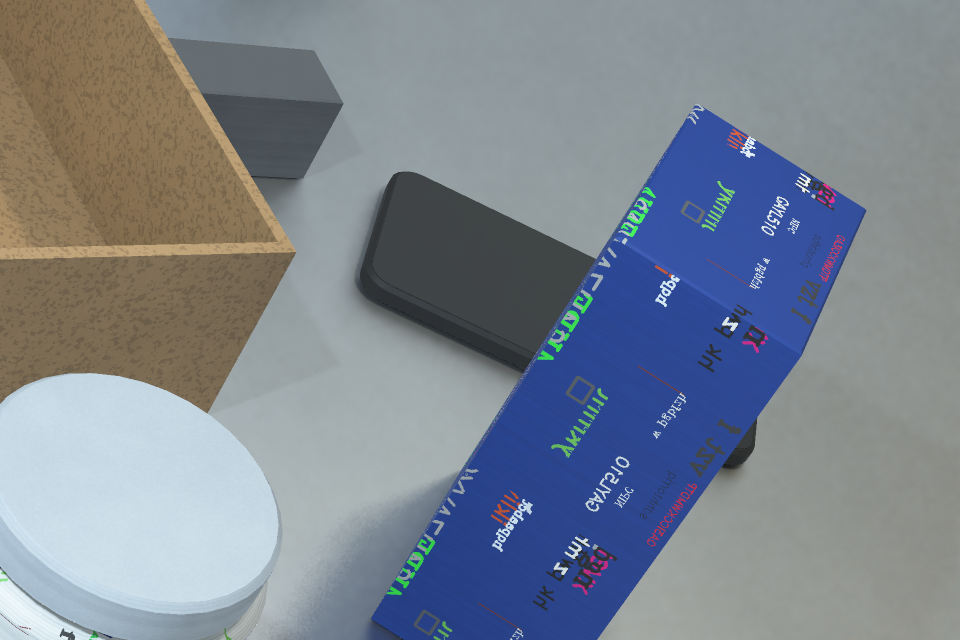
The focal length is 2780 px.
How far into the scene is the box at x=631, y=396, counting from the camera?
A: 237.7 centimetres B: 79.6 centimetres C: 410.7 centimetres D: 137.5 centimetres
B: 79.6 centimetres
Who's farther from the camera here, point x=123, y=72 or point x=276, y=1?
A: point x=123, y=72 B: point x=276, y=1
B: point x=276, y=1
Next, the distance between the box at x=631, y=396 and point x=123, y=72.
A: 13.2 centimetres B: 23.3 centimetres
B: 23.3 centimetres
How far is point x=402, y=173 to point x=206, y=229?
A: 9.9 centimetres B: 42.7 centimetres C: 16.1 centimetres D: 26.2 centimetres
C: 16.1 centimetres
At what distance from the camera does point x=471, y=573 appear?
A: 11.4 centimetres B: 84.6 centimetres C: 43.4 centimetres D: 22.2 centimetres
B: 84.6 centimetres
